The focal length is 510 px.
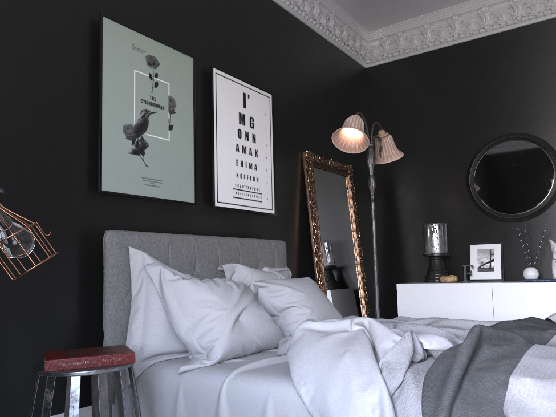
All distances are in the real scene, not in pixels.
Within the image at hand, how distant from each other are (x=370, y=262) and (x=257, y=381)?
12.9 feet

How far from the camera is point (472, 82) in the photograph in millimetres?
5561

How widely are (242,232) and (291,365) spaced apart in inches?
76.9

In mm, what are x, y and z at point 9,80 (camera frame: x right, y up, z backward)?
(-1364, 648, -2597)

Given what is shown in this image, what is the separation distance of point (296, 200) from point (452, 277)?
1.80 metres

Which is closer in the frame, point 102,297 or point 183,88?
point 102,297

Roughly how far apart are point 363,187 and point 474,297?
1.86m

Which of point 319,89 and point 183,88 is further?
point 319,89

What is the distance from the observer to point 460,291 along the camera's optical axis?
480cm

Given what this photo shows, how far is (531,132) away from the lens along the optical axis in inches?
204

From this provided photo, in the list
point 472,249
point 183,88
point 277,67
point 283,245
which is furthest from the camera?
point 472,249

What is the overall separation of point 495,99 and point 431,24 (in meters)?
1.16

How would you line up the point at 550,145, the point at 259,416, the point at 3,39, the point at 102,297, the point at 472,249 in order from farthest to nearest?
the point at 472,249
the point at 550,145
the point at 102,297
the point at 3,39
the point at 259,416

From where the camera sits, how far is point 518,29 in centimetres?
534

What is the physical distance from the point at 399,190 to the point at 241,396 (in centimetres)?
418

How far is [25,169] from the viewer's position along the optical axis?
2621 mm

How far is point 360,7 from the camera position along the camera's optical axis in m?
5.63

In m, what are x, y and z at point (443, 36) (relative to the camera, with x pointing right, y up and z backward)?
(1.87, 1.94, -5.74)

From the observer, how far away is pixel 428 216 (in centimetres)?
570

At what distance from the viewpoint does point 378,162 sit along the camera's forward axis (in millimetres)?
4850

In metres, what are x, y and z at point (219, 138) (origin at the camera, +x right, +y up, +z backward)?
(-0.44, 0.53, -3.83)

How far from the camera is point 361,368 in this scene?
197 cm

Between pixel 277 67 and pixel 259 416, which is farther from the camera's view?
pixel 277 67
